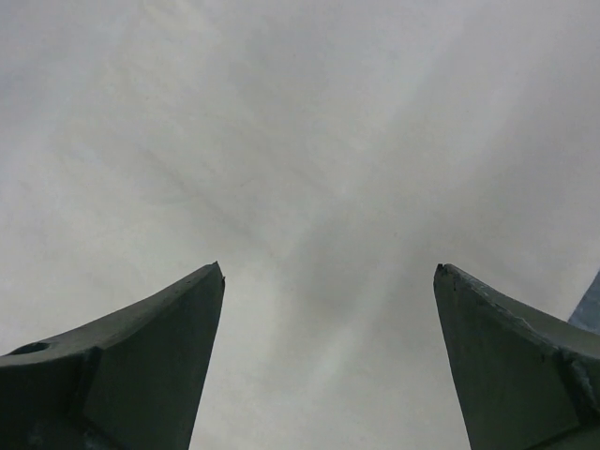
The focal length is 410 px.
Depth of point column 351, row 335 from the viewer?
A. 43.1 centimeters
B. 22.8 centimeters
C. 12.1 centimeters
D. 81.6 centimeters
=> B
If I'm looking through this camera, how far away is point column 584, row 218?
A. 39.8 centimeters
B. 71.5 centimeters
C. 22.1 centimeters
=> C
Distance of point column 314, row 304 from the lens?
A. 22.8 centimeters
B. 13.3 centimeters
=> A
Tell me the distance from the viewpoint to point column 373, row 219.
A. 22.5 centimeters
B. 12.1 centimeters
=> A
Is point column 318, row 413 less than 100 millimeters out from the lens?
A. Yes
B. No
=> B
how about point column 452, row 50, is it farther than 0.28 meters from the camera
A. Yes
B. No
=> B
